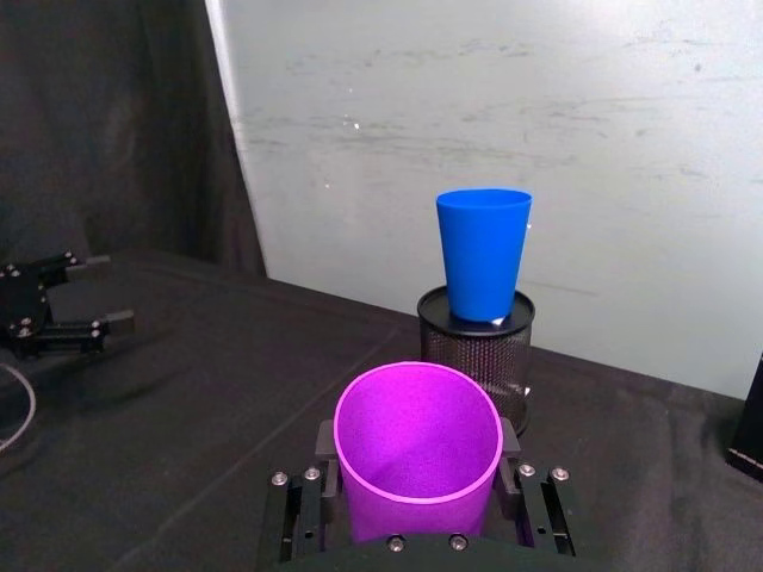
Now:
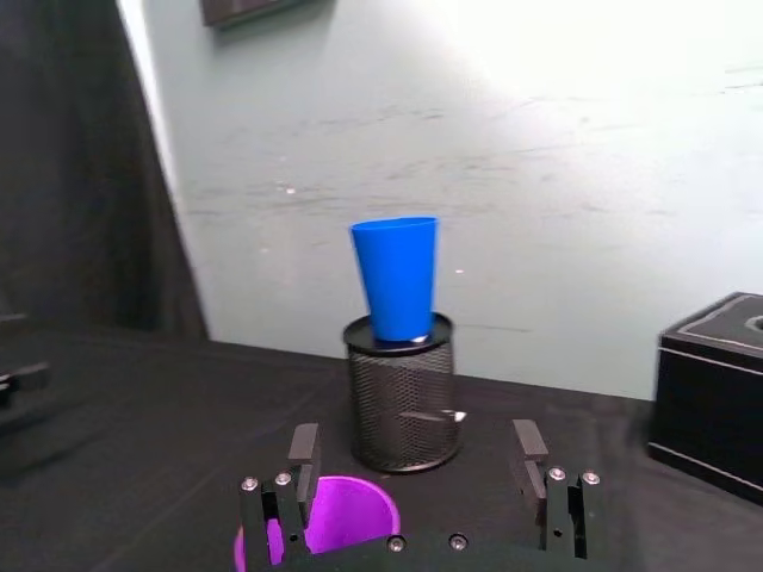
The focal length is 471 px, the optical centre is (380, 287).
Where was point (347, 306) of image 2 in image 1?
[407, 252]
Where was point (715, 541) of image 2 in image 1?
out of view
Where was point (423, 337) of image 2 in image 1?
[502, 319]
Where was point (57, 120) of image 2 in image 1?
[126, 41]
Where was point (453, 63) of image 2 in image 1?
out of view
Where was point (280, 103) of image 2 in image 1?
[352, 28]
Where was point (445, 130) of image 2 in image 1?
[532, 70]
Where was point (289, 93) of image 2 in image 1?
[362, 18]
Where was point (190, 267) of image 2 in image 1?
[251, 196]
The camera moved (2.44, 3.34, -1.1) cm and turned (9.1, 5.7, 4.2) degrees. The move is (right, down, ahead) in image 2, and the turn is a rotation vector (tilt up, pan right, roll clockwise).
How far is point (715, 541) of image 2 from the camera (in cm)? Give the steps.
Same point in image 1: out of view, so can't triangulate
Depth by eye: about 25.9 cm
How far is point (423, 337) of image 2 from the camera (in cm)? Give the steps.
Same point in image 1: (502, 319)
Lens distortion: small
Corrected for the turn = (502, 319) rotated by (-9.1, -5.7, -4.2) degrees = (460, 387)
Disparity in y = 387 - 337 = 50 px
Pixels from centre = 387 - 287 = 100 px
Depth = (focal length * move down - pixels from centre * move ahead) / disparity = (471 * 3.34 - 100 * (-1.1)) / 50 = (1573.14 - (-110)) / 50 = 1683.14 / 50 = 33.7 cm
